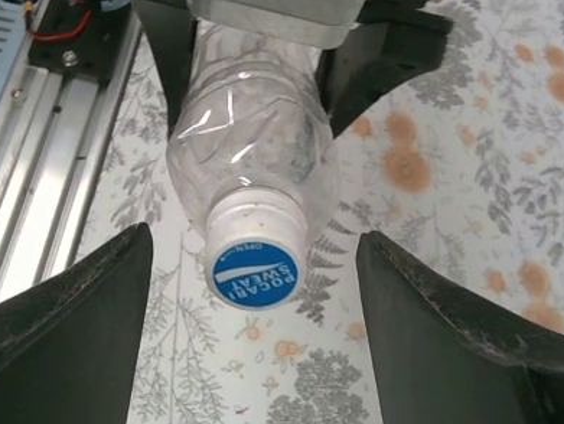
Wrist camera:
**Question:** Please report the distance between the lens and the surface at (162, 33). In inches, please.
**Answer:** 8.0 inches

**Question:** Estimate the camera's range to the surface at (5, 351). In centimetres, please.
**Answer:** 7.1 centimetres

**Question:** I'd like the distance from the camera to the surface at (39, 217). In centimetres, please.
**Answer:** 41.7 centimetres

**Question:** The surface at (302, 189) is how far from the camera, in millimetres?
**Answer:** 182 millimetres

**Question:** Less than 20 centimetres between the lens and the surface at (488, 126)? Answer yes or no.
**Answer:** No

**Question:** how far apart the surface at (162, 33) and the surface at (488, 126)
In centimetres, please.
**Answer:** 42.3 centimetres

